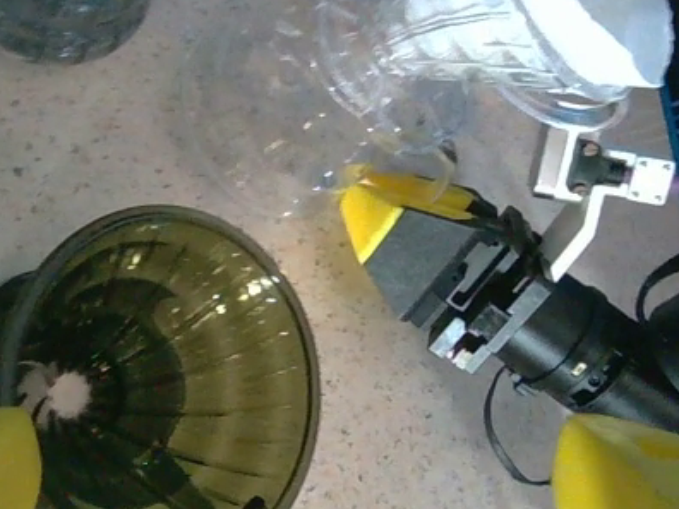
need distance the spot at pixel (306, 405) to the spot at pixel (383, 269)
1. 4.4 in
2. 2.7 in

1. 4.4 in

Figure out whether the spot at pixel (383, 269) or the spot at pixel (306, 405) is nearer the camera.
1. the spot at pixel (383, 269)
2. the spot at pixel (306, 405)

2. the spot at pixel (306, 405)

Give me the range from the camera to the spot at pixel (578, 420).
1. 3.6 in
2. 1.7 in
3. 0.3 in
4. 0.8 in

1. 3.6 in

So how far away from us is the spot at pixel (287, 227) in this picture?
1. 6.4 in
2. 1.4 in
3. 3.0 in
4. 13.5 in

4. 13.5 in

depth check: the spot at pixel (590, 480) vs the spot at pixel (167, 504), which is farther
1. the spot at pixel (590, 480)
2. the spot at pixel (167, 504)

2. the spot at pixel (167, 504)

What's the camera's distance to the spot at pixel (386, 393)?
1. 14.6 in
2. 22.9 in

1. 14.6 in

